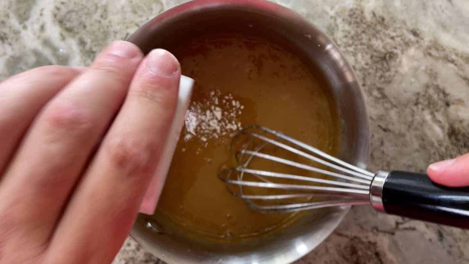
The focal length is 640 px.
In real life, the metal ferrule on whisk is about 22 mm long.
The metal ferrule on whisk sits 358 mm from the camera.
